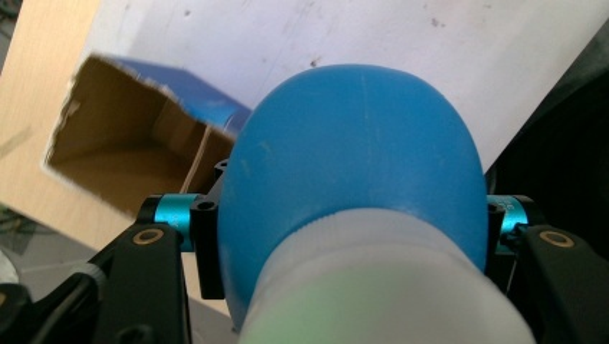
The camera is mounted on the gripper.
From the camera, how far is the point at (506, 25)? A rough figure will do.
Roughly 14 inches.
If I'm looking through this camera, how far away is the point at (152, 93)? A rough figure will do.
It's roughly 14 inches from the lens.
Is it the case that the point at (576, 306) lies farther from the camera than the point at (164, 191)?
no
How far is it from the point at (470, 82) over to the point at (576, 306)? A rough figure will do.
Estimated: 14 inches.
